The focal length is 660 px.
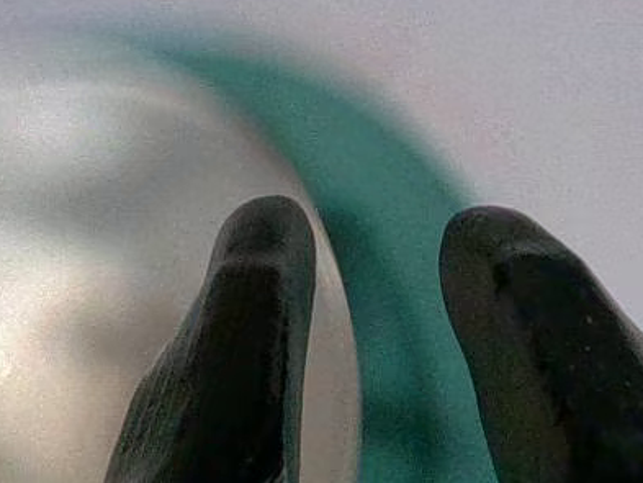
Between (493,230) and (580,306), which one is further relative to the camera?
(493,230)

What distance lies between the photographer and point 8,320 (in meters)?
0.157

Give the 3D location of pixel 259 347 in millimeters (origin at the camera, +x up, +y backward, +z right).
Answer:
(-10, -66, -6)

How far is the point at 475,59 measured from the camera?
19.6 centimetres

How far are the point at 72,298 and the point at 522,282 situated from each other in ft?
0.374

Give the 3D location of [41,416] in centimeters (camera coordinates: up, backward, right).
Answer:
(-3.9, -15.5, -6.4)

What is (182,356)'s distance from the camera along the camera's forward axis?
6.8cm

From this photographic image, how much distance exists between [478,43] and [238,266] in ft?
0.487

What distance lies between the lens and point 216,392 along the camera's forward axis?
2.43 inches

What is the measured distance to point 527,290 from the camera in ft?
0.240

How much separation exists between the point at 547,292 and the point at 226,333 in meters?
0.034

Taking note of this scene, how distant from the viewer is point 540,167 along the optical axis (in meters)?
0.185

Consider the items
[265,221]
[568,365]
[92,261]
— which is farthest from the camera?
[92,261]

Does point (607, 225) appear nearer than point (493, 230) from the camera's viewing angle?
No

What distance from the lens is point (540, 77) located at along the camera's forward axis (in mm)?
193

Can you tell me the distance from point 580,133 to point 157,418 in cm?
16.1

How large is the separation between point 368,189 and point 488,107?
45 mm

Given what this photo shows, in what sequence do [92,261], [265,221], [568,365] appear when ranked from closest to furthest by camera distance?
[568,365]
[265,221]
[92,261]

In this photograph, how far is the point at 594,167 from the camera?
18.5 centimetres

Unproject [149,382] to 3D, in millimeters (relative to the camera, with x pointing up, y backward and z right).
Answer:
(-14, -69, -17)

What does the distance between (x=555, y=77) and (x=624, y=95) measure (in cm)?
2.0

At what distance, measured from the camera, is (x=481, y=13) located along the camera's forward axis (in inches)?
7.91
